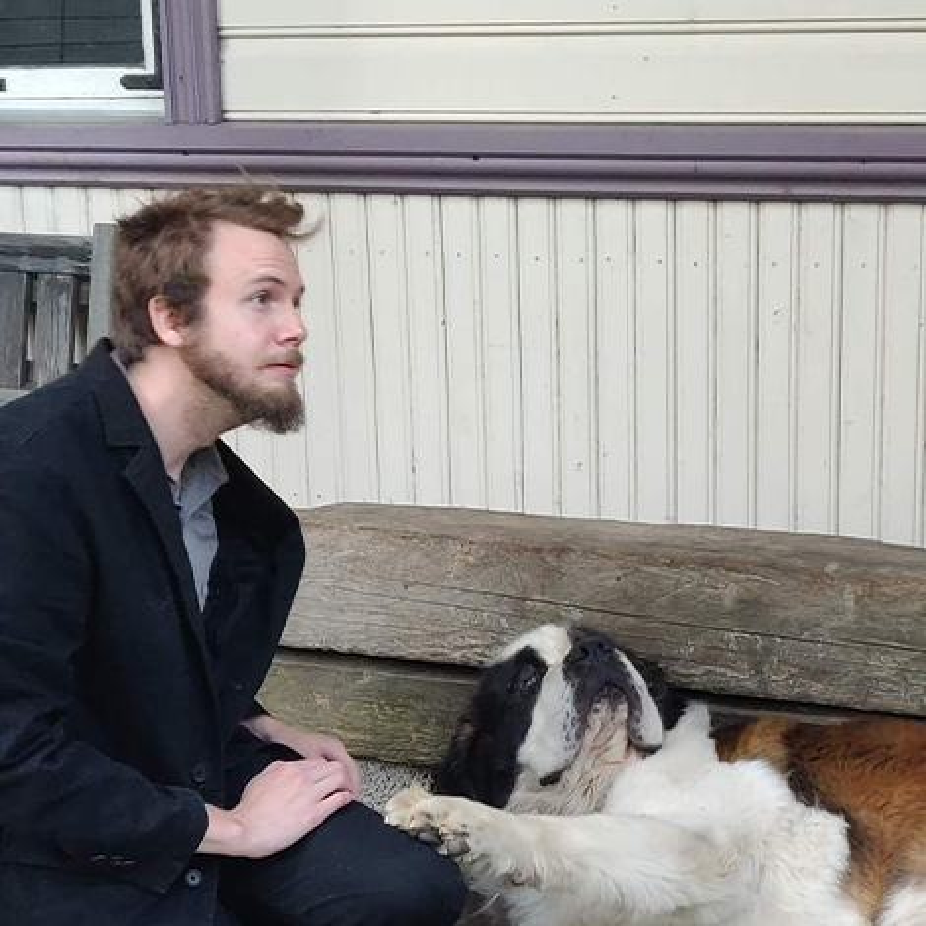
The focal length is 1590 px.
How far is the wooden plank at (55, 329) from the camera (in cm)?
494.5
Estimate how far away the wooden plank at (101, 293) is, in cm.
477.9
